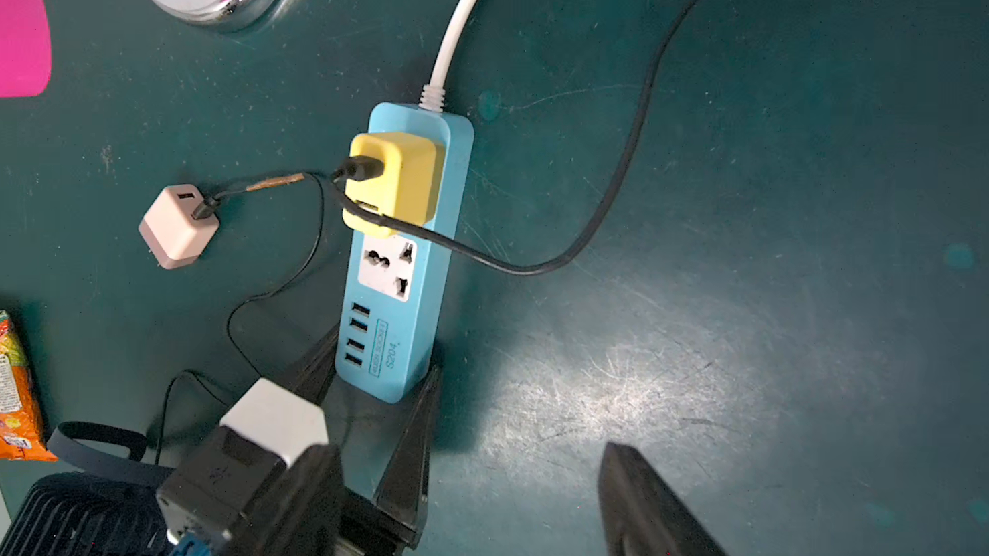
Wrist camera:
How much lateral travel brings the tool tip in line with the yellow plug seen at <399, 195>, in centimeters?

left: 3 centimeters

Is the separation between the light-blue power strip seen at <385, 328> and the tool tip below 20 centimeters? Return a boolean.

true

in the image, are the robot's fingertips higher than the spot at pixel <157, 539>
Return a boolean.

true

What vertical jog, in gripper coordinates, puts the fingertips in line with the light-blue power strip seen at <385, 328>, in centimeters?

down: 8 centimeters

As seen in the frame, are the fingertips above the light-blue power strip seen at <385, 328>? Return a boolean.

false

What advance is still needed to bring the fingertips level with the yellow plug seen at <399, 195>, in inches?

5 inches

